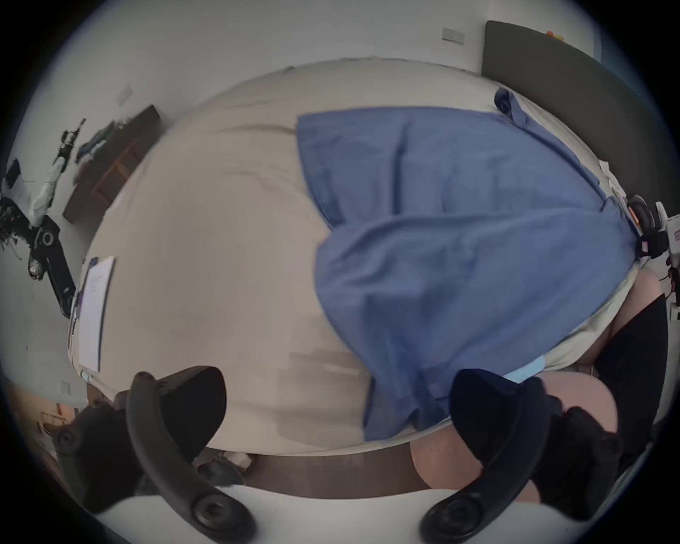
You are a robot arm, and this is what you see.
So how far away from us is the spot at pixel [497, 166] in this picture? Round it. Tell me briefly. Its depth is about 18 centimeters.
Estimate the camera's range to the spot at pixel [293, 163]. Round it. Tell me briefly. 21 centimeters, roughly.
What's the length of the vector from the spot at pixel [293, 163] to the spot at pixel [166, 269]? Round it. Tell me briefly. roughly 20 centimeters
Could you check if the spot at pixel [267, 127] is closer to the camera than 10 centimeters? nope
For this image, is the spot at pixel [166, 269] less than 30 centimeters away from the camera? yep
